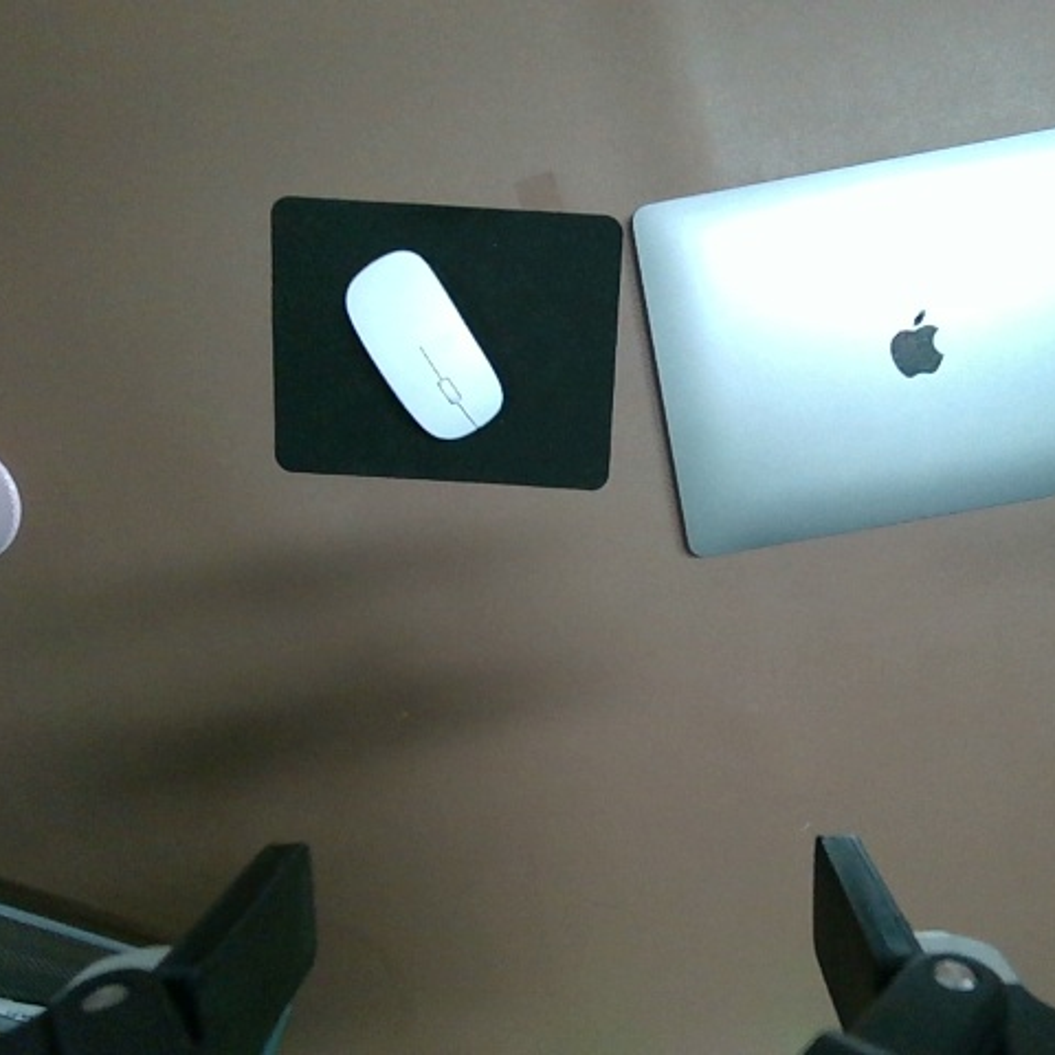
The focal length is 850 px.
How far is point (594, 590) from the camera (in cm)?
54.1
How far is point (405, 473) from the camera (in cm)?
52.5
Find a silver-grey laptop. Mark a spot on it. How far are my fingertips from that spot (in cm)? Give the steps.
Where the fingertips would meet: pixel (568, 859), depth: about 16.4 cm
Silver-grey laptop: pixel (926, 335), depth: about 50.1 cm
Ahead = object depth - fingertip depth = 50.1 - 16.4 = 33.7 cm
Right of the fingertips: about 19.0 cm
Down from the fingertips: about -18.1 cm
Straight-line distance = sqrt(ahead^2 + right^2 + down^2) = sqrt(33.7^2 + 19.0^2 + (-18.1)^2) = 42.7 cm
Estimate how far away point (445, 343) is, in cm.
48.9
